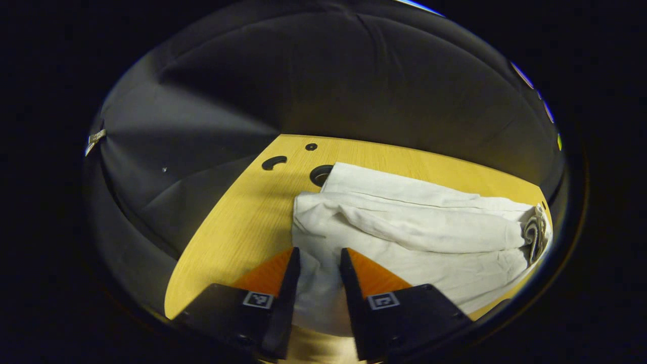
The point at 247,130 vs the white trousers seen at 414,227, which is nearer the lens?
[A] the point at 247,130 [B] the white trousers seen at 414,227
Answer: B
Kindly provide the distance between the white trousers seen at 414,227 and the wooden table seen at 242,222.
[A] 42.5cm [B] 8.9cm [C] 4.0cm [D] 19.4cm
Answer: D
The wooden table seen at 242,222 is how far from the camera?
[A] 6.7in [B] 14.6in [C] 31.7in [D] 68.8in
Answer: A
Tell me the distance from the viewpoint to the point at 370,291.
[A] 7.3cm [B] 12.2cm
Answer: A
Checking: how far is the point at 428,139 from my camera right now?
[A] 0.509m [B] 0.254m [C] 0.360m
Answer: B
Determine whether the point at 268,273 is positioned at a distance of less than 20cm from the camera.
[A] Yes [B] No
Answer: A
